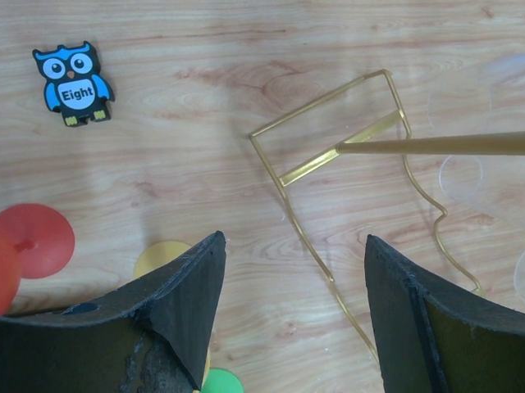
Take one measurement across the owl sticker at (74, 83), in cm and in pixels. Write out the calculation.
True size ≈ 6.7 cm
Opposite edges: (66, 48), (85, 123)
Size in the image = √((85 - 66)² + (123 - 48)²) = 77 px
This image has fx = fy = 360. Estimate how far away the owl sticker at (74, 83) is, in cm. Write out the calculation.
Distance from the camera = focal length · true size / size in the image = 360 · 6.7 / 77 = 31.3 cm
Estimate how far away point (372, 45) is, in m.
0.395
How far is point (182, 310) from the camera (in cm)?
9.2
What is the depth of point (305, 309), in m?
0.420
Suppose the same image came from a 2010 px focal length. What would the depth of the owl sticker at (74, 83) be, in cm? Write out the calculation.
Distance from the camera = focal length · true size / size in the image = 2010 · 6.7 / 77 = 174.9 cm
